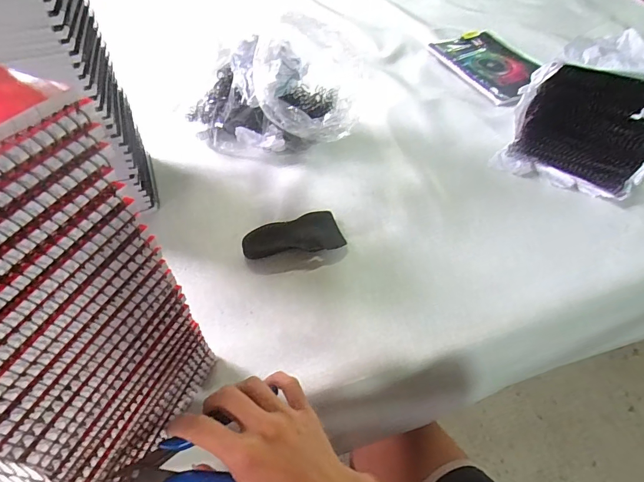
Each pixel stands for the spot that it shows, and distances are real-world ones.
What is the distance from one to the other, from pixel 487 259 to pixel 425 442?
255mm

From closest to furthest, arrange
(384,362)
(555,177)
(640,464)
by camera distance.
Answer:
(384,362) → (555,177) → (640,464)

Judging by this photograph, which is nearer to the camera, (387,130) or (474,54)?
(387,130)

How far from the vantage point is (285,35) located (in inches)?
21.62

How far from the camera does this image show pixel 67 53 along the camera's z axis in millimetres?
371

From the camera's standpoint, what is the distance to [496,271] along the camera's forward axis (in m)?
0.465

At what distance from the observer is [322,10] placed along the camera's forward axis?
2.897ft

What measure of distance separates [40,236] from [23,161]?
3.5 cm

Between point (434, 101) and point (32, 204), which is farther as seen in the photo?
point (434, 101)

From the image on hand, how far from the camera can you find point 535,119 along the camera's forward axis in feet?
1.915

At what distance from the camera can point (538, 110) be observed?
0.575m

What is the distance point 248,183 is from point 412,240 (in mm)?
240

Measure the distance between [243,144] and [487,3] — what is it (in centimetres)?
85.9

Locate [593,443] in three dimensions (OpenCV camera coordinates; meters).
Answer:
(0.732, 0.547, 1.081)

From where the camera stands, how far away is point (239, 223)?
512 mm

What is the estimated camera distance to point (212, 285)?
46.1 cm

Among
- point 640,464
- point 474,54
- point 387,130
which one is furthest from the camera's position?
point 640,464

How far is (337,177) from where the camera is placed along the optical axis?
0.578 meters

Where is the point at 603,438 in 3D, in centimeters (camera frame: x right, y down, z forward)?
(76.2, 53.6, 108.8)

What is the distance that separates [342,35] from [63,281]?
0.792 m

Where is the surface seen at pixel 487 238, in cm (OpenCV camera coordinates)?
(20.3, -0.3, 49.4)

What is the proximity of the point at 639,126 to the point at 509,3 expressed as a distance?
0.724 meters
